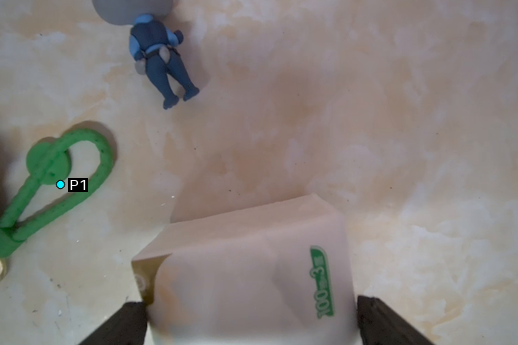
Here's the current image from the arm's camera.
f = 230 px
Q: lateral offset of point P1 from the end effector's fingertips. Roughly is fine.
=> Left by 112 millimeters.
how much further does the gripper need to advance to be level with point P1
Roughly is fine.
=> 58 millimeters.
